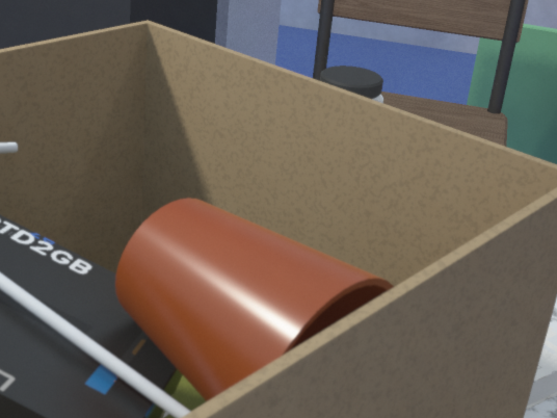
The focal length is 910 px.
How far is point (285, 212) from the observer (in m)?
0.548

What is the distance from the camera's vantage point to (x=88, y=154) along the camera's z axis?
0.581 m

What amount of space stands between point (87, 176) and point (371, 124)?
20.2 centimetres

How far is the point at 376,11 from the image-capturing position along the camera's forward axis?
6.263 ft

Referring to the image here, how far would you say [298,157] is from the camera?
0.527m

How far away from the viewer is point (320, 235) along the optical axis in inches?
21.02

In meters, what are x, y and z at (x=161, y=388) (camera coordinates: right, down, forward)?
(-0.048, 0.074, 0.372)

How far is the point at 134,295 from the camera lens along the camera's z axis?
0.379 meters

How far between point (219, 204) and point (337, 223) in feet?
0.311

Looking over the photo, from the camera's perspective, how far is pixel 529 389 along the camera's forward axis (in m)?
0.472

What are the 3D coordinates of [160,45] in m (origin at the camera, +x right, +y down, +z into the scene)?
(-0.075, -0.104, 0.577)

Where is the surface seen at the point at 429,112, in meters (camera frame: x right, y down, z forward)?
(0.313, -0.199, 1.899)

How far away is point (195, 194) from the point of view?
1.958 feet

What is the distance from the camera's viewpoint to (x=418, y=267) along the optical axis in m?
0.494
